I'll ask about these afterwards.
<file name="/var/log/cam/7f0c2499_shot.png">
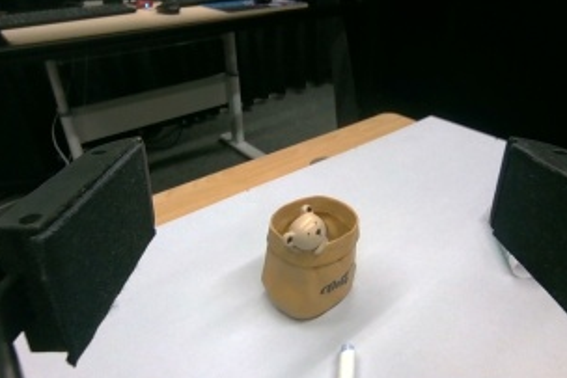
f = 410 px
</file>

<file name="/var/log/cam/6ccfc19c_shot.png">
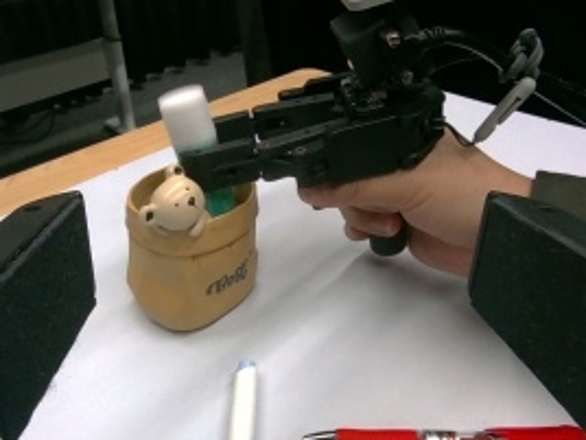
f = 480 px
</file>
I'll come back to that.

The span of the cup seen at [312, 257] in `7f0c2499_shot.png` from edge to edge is 7.8 centimetres.
